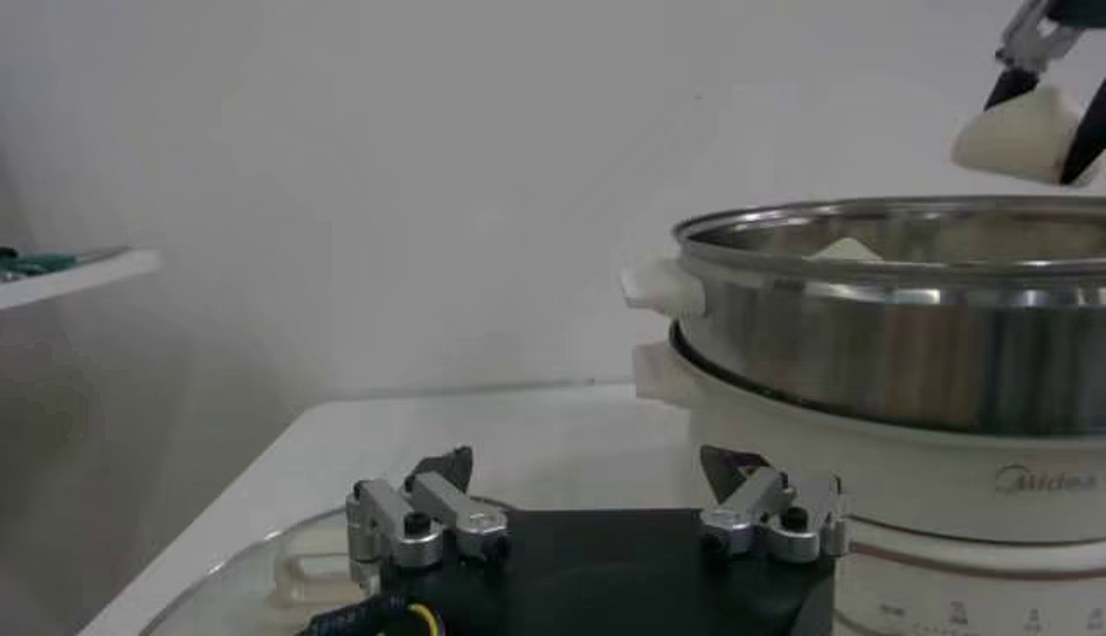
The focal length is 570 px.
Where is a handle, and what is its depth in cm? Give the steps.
Position in the image: (662, 291)
Endpoints: (622, 289), (704, 289)
Apparent span = 704 − 622 = 82 px
True span ≈ 4.9 cm
Depth = focal length × true span ÷ apparent span = 570 × 4.9 ÷ 82 = 34.1 cm
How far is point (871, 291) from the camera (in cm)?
24.4
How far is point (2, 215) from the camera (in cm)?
67.7
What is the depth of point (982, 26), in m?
0.588
